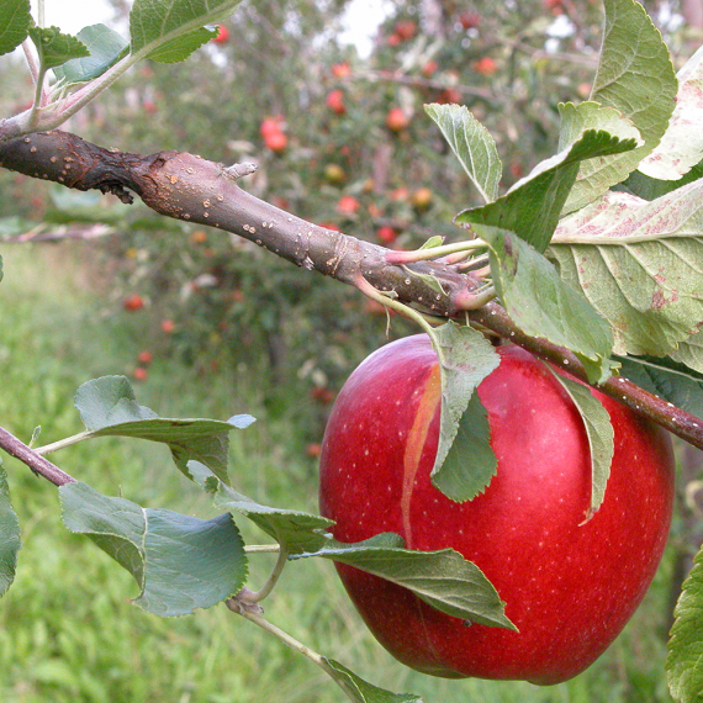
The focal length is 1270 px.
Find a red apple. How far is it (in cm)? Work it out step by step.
Position in the image: (501, 521)
Endpoints: (333, 407), (637, 604)
Span in the image = sqrt((637 - 333)^2 + (604 - 407)^2) = 362 px
Physical span: about 8.9 cm
Distance from the camera = focal length * physical span / span in the image = 1270 * 8.9 / 362 = 31.2 cm
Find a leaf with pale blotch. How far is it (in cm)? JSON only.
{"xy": [671, 255], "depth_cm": 28.1}
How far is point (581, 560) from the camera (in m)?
0.310
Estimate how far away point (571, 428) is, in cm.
30.8
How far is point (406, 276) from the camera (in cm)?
28.4
